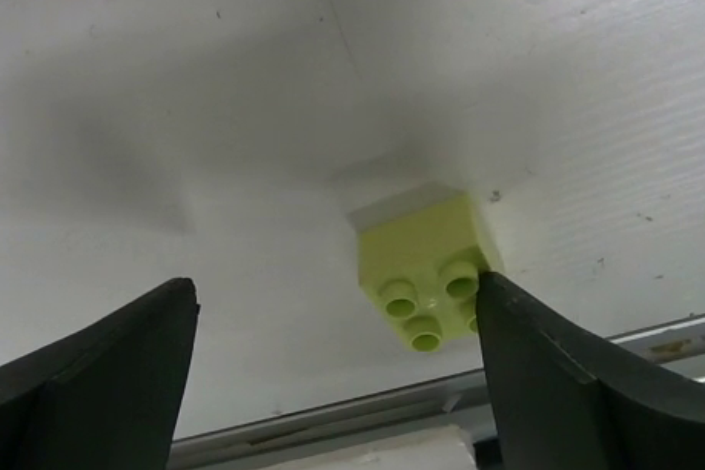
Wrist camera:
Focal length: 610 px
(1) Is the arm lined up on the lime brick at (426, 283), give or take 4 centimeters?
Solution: yep
